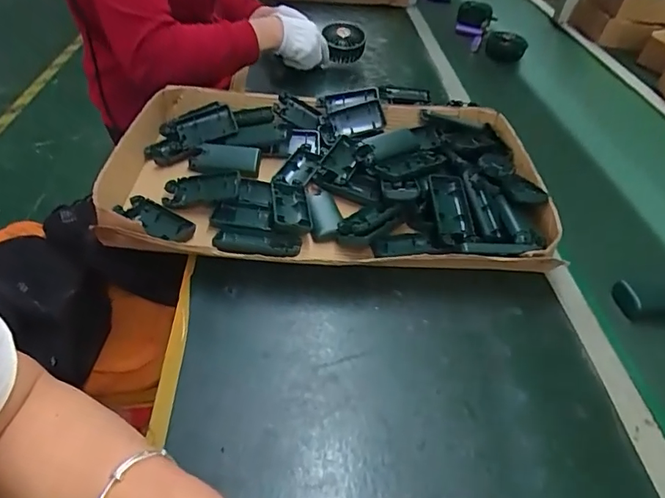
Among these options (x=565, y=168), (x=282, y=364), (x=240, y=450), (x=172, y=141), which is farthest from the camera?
(x=565, y=168)

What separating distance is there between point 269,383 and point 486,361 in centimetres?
20.6

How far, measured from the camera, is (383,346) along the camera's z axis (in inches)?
18.36

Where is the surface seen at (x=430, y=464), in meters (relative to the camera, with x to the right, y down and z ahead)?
(0.079, 0.174, 0.389)

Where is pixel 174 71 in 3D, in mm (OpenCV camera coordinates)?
(-236, -266, 720)

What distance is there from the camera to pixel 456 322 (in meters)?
0.493

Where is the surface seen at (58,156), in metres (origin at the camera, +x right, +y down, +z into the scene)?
(-1.016, -0.343, 1.789)

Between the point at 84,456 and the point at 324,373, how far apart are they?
7.87 inches

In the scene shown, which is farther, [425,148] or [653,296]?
[425,148]

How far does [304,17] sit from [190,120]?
0.360 metres

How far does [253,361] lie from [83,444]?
156 millimetres

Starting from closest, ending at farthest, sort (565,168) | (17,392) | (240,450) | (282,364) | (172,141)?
(17,392)
(240,450)
(282,364)
(172,141)
(565,168)

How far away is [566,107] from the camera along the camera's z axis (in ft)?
3.846

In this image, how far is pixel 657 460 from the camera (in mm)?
411

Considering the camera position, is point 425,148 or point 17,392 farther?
point 425,148

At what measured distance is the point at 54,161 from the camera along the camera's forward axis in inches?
69.88

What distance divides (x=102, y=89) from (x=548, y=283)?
770 millimetres

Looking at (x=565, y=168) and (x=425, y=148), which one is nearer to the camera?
(x=425, y=148)

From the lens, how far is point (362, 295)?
0.520m

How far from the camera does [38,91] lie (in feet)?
6.883

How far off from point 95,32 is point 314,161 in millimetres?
442

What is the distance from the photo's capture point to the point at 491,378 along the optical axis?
1.469 ft

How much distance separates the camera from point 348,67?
3.005 feet
